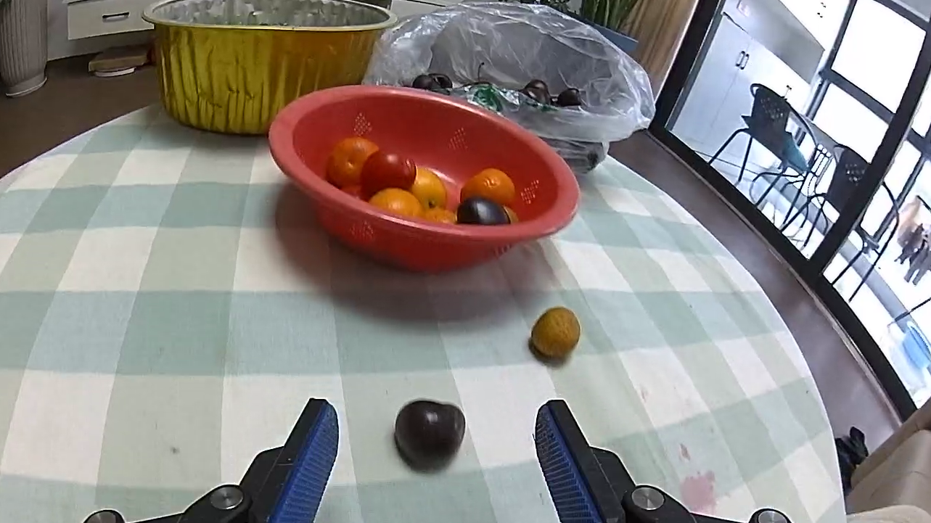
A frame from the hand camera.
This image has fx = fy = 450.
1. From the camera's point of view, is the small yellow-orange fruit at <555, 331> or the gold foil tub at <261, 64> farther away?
The gold foil tub
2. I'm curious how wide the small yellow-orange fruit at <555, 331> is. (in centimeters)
2.7 cm
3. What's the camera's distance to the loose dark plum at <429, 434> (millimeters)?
170 mm
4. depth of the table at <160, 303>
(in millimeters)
199 mm
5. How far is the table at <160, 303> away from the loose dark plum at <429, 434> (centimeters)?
15.0 cm
